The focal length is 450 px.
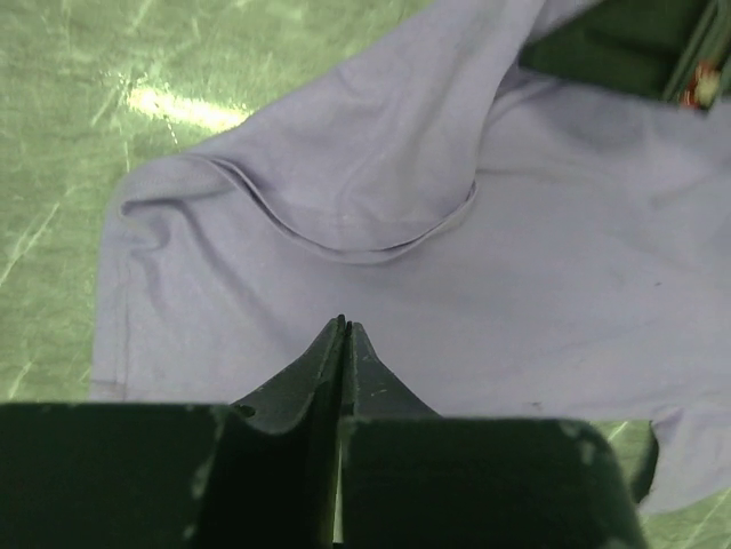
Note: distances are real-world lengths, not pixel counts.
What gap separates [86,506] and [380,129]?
26.8 cm

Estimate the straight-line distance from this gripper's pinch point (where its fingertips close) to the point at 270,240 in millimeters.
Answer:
144

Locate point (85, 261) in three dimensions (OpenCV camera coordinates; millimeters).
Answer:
(-166, -10, 263)

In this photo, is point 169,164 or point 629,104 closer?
point 169,164

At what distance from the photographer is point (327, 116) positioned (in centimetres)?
26.8

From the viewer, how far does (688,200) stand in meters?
0.315

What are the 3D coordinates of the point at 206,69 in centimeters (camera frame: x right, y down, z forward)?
(-9.1, -11.9, 25.5)

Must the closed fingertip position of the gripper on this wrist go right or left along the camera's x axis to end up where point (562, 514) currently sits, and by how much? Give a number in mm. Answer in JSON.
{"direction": "right", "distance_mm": 19}

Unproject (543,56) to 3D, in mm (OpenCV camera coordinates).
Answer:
(96, -118, 236)

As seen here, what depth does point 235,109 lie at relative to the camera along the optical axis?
0.261 m

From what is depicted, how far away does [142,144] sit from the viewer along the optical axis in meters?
0.257

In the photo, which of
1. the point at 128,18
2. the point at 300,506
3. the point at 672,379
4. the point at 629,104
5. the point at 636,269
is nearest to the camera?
the point at 300,506

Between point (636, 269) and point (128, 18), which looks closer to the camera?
point (128, 18)

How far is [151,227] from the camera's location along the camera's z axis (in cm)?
26.5

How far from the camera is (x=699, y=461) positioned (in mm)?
356

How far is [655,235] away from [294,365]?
1.027 feet

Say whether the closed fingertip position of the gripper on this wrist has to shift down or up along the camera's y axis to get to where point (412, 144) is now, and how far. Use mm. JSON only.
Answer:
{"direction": "up", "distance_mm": 100}

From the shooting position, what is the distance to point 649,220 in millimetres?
313

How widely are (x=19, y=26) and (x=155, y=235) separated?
0.418 feet

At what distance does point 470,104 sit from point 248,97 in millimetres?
135

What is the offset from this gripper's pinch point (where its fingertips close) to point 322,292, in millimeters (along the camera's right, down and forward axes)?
(-21, -8, 138)

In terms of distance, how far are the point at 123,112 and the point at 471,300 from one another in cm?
24.2

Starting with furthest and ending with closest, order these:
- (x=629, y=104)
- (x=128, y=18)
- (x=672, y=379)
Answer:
(x=672, y=379) > (x=629, y=104) > (x=128, y=18)

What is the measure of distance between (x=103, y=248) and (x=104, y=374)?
0.079 m

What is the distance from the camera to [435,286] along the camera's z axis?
298 mm

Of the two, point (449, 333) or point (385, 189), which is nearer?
point (385, 189)

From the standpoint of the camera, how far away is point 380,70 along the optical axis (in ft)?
0.870
